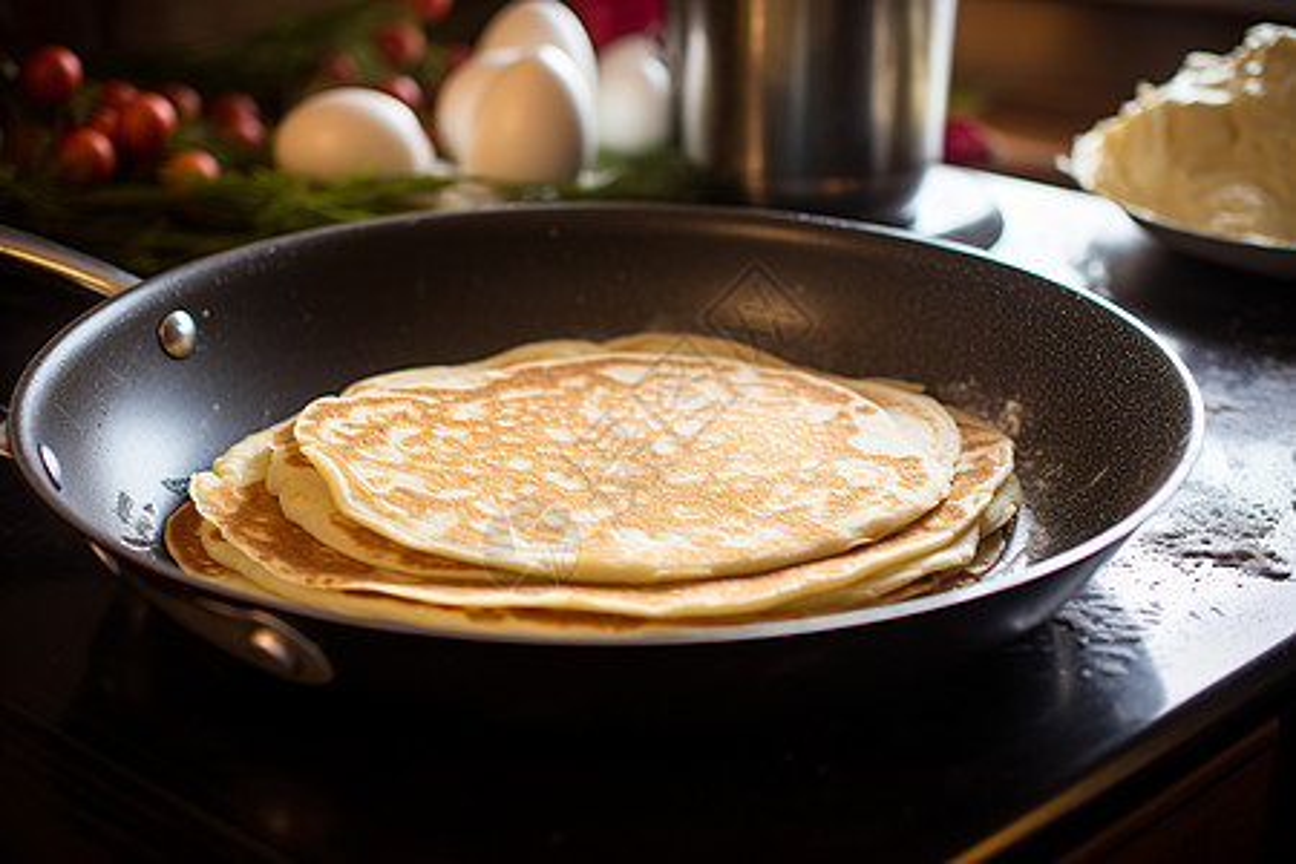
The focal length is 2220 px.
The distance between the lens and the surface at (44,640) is 501 mm.
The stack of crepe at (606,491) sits 541 mm from the camera.
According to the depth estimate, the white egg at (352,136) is 764 mm from the camera.
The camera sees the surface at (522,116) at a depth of 764 mm.
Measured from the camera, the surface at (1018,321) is 602 mm away.
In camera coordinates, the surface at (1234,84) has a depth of 759 mm.
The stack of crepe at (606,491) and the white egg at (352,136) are 267 mm apart.
